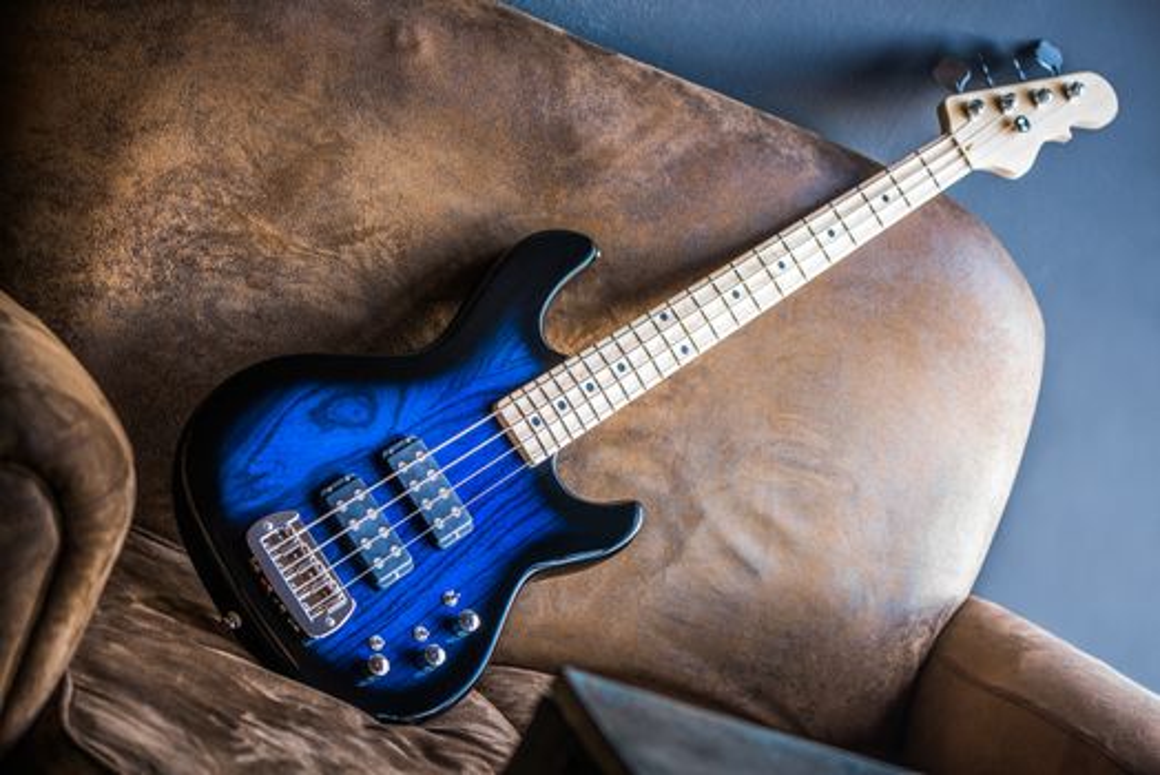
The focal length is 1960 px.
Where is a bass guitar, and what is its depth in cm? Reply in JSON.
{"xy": [481, 426], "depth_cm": 191.2}
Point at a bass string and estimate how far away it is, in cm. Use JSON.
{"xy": [709, 322], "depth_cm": 206.4}
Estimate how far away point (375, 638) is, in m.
1.816
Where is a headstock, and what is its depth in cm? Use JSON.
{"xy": [1019, 109], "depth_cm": 224.0}
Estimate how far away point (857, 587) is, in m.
2.220
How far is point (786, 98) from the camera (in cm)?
230.7
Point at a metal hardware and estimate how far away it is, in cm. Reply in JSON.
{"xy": [299, 574], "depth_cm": 178.5}
